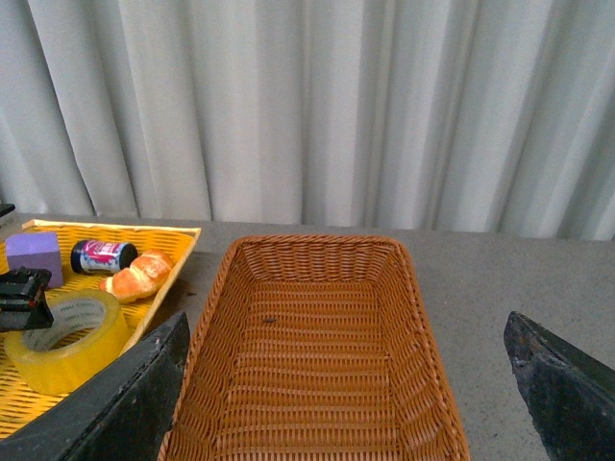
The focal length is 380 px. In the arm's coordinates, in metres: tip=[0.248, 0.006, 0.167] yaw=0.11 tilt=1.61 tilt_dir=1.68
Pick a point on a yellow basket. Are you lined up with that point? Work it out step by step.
Yellow basket: pixel (22, 403)
Going straight down, the gripper lands: below the image
Error right in the image ≈ -0.303 m
Error up in the image ≈ 0.184 m
Image right, in the arm's axes = (cos(yaw), sin(yaw)) = (cos(0.11), sin(0.11)) = (0.994, 0.110)
Image up, in the arm's axes = (-sin(yaw), cos(yaw)) = (-0.110, 0.994)
Move = error right · image right + error up · image up = -0.303 · (0.994, 0.110) + 0.184 · (-0.110, 0.994) = (-0.321, 0.150) m
New position = tip + move = (0.248, 0.006) + (-0.321, 0.150) = (-0.073, 0.156) m
Length of the move = √((-0.321)² + 0.150²) = 0.354 m
Lined up (within 0.02 m)? 0.354 ≥ 0.02, so no
